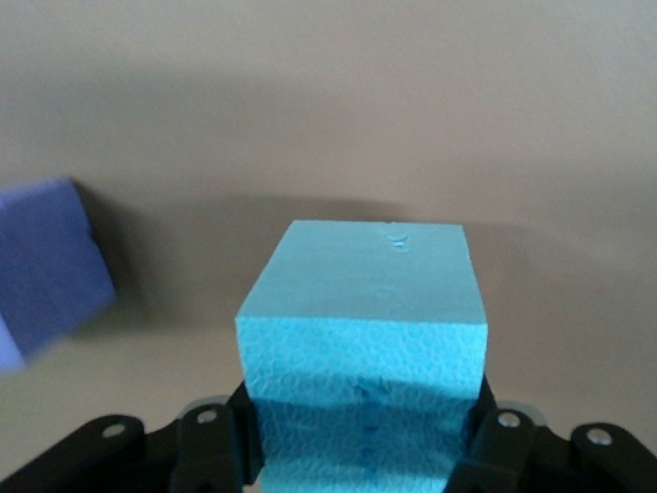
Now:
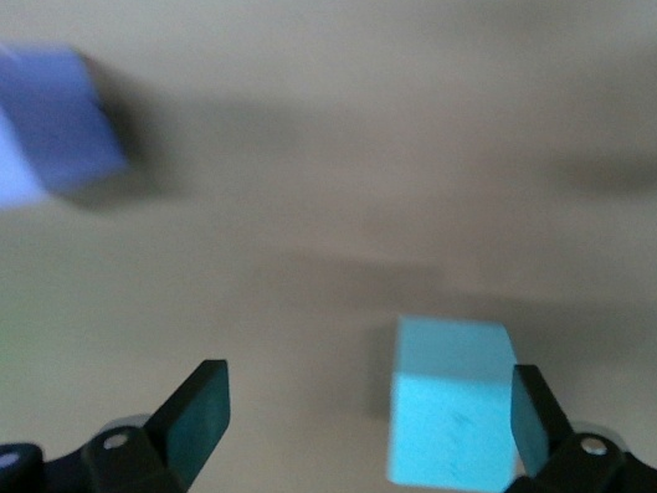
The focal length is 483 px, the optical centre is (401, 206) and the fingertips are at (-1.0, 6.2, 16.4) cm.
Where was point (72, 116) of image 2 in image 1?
[62, 257]
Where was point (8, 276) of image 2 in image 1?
out of view
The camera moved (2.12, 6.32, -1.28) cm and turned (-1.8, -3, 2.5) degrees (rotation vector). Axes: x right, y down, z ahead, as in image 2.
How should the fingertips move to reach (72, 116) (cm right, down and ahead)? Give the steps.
Same point in image 1: (62, 257)
Lens distortion: small
With the camera's turn undone = (62, 257) rotated by (1.8, 3, -2.5) degrees = (102, 254)
Shift in y = 254 − 116 = 138 px
Pixels from centre = 254 − 206 = 48 px
Depth = (focal length × move down − pixels from centre × move ahead) ÷ shift = (483 × 6.32 − 48 × (-1.28)) ÷ 138 = (3052.56 − (-61.44)) ÷ 138 = 3114 ÷ 138 = 22.6 cm
Right of the camera ≈ -15.6 cm
Down from the camera ≈ -4.3 cm
Offset = (right, down, depth) − fingertips = (-15.6, -4.3, 22.6) − (-1.0, 6.2, 16.4) = (-14.6, -10.5, 6.2) cm
Would the fingertips close on that exact spot? no
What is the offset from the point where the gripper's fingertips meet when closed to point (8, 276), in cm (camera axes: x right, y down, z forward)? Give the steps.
Same point in image 1: out of view, so can't triangulate
Estimated depth ≈ 28.0 cm
Right of the camera ≈ -23.1 cm
Down from the camera ≈ 4.1 cm
Offset = (right, down, depth) − fingertips = (-23.1, 4.1, 28.0) − (-1.0, 6.2, 16.4) = (-22.1, -2.1, 11.6) cm
Would the fingertips close on that exact spot? no
